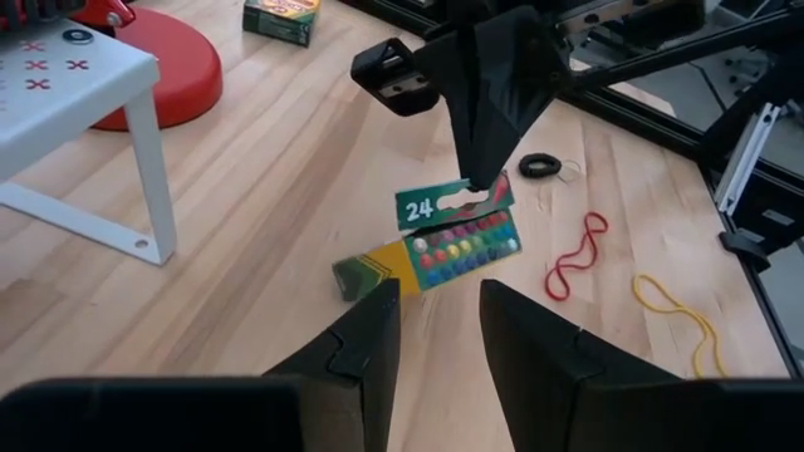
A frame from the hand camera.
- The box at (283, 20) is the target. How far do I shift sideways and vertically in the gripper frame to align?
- It's 145 millimetres to the left and 120 millimetres up in the gripper's frame.
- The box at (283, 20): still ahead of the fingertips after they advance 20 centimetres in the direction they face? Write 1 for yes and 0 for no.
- 1
